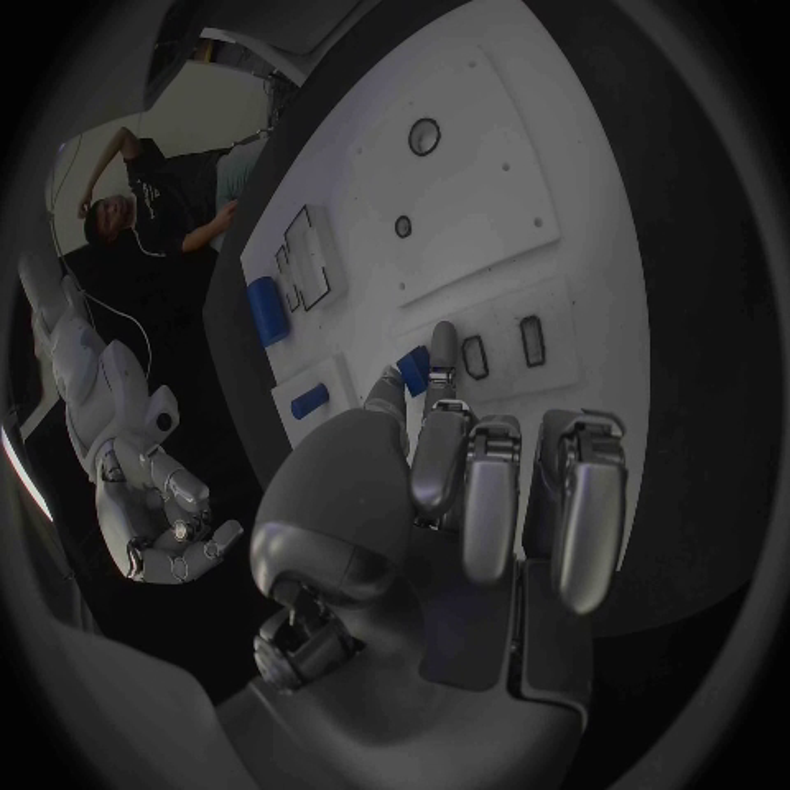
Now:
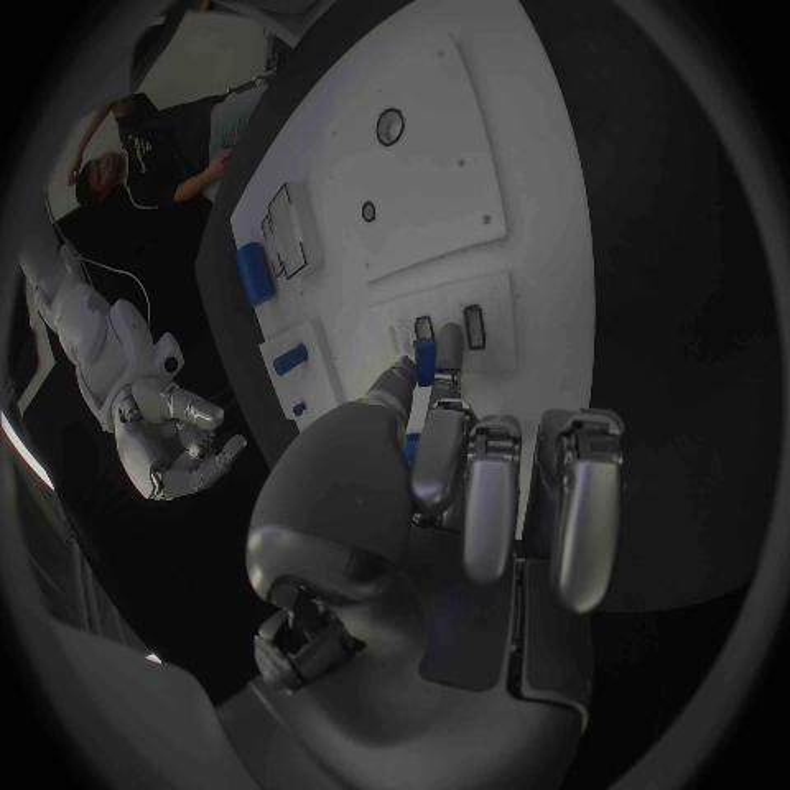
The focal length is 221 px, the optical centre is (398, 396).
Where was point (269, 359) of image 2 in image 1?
[283, 403]
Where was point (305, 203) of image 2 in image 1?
[326, 226]
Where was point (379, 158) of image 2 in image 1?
[413, 169]
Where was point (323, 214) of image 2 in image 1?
[347, 237]
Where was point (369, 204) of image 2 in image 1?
[403, 219]
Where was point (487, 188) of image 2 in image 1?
[535, 190]
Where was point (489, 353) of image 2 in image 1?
[550, 368]
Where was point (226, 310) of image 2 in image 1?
[235, 355]
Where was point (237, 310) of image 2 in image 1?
[247, 354]
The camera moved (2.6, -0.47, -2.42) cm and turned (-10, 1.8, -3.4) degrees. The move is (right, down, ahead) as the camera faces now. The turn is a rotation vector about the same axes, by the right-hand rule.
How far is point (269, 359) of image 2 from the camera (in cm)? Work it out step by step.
In image 1: (283, 403)
Lens distortion: too large to triangulate
Estimated depth ≈ 29.0 cm
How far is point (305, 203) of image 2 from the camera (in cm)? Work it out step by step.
In image 1: (326, 226)
Lens distortion: too large to triangulate
Estimated depth ≈ 15.8 cm
